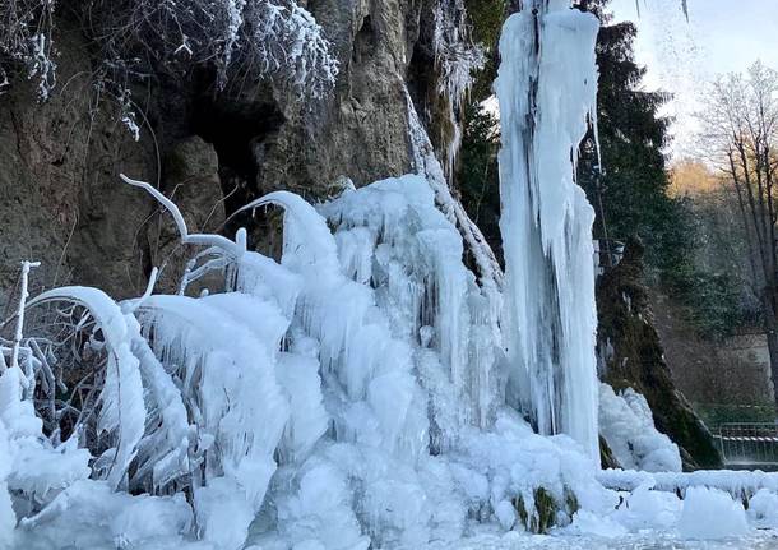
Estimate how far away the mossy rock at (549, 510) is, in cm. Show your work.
Edge pixels: (512, 505), (579, 505)
Physical span ≈ 38.3 cm
Apparent span = 579 - 512 = 67 px
Focal length ≈ 750 px
Depth = focal length × physical span / apparent span = 750 × 38.3 / 67 = 428.7 cm
